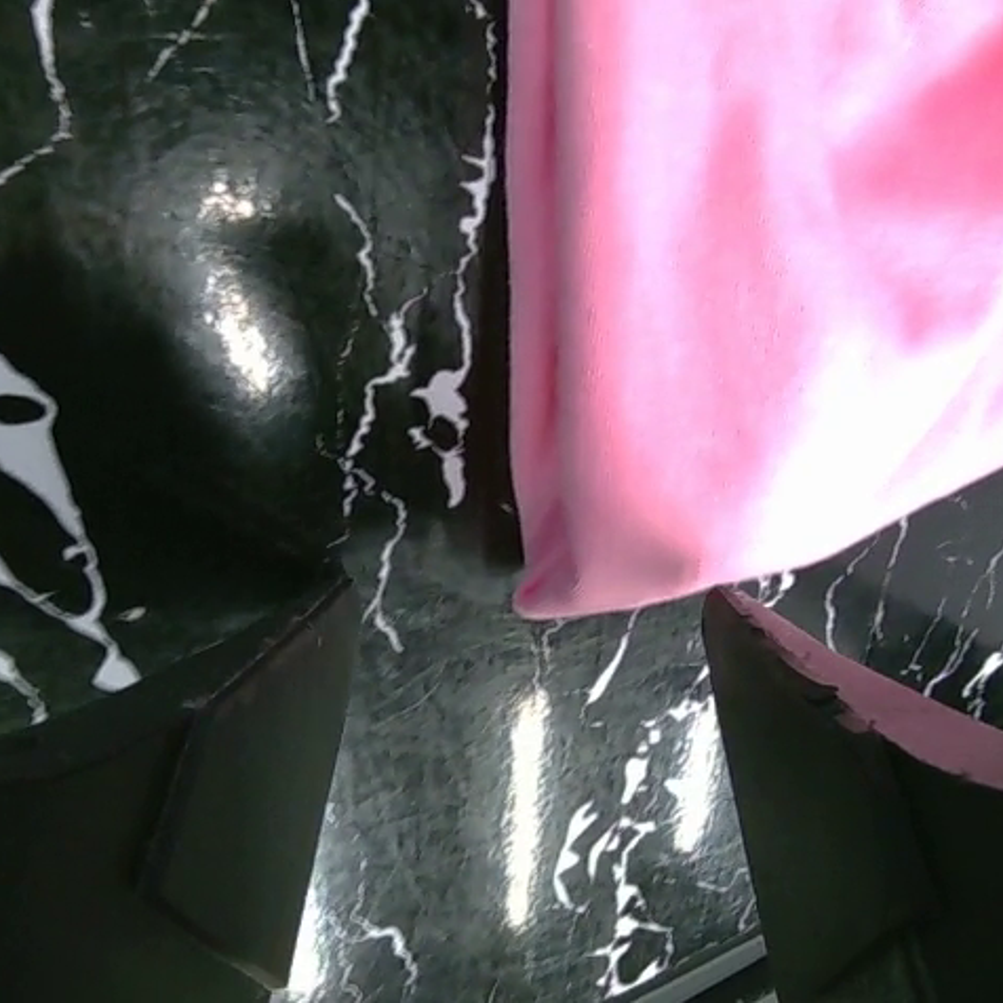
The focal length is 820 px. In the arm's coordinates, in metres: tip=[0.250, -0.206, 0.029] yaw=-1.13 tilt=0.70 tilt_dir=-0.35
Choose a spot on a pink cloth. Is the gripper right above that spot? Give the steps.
Pink cloth: at (843, 243)
Going straight down, the gripper lands at: (478, 566)
Gap right in the picture: about 0.054 m
Gap up in the picture: about 0.063 m
Picture right, in the arm's axes = (cos(yaw), sin(yaw)) = (cos(-1.13), sin(-1.13)) = (0.427, -0.904)
Picture up, in the arm's axes = (-sin(yaw), cos(yaw)) = (0.904, 0.427)
Move = gap right * picture right + gap up * picture up = 0.054 * (0.427, -0.904) + 0.063 * (0.904, 0.427) = (0.080, -0.022) m
Goal = tip + move = (0.250, -0.206) + (0.080, -0.022) = (0.330, -0.228) m
Distance to move = sqrt(0.080^2 + (-0.022)^2) = 0.083 m
Lined up (within 0.02 m)? 0.083 >= 0.02, so no
